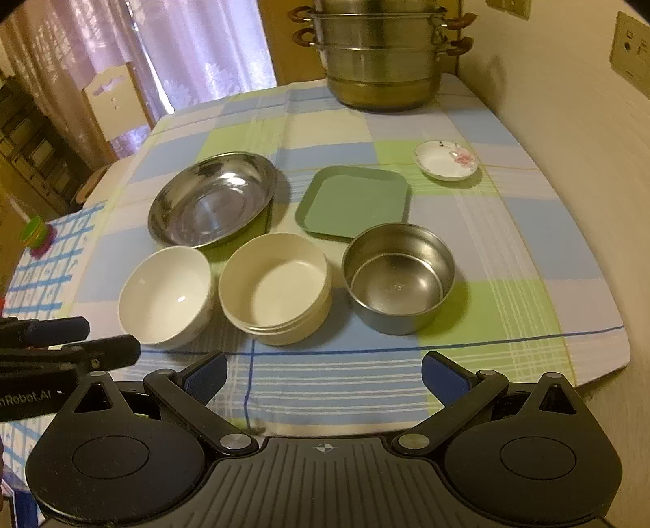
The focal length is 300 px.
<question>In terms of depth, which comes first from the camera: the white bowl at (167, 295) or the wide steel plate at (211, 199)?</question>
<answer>white bowl</answer>
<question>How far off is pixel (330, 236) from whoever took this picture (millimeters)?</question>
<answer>392</answer>
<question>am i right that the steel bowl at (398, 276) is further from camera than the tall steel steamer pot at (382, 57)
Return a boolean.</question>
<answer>False</answer>
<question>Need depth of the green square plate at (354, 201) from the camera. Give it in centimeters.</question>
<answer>41.6</answer>
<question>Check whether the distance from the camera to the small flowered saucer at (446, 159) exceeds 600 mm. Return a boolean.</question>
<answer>False</answer>
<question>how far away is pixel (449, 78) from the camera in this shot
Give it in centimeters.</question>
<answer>64.1</answer>
